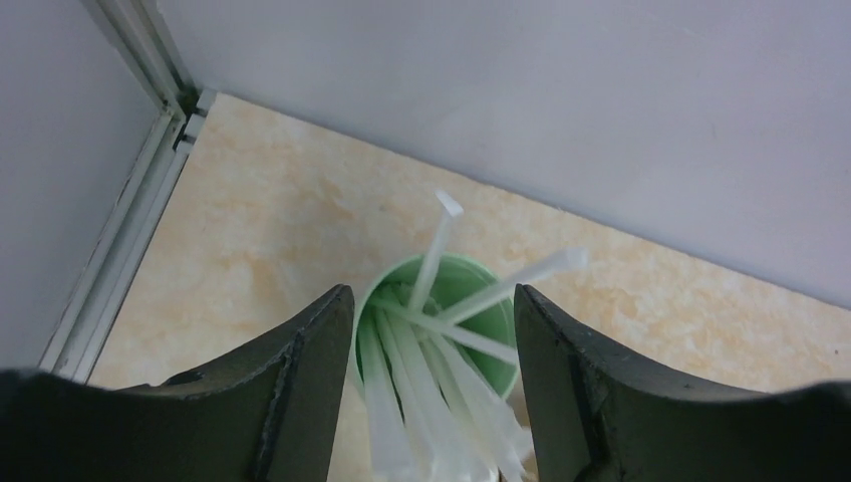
required lateral move for the white stick at x=565, y=260 = Right
the pale-green cup from gripper fingertips = 151 millimetres
remaining stroke from fingertips to the white stick at x=565, y=260 = 66 millimetres
